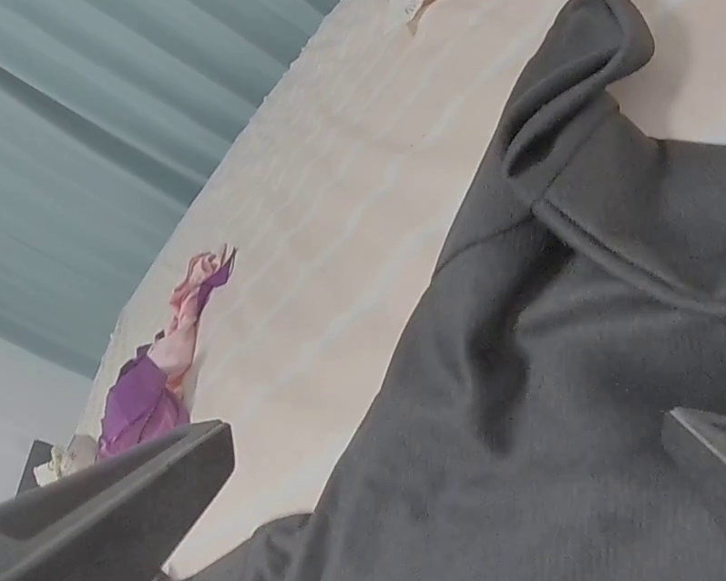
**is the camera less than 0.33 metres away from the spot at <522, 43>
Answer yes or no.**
Yes.

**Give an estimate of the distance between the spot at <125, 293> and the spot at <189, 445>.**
The distance is about 237.3 centimetres.

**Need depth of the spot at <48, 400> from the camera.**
Roughly 256.7 centimetres.

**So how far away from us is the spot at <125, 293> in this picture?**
Roughly 219.2 centimetres.

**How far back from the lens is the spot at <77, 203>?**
179.4 centimetres.

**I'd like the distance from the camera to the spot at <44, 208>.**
Depth: 181.8 centimetres.

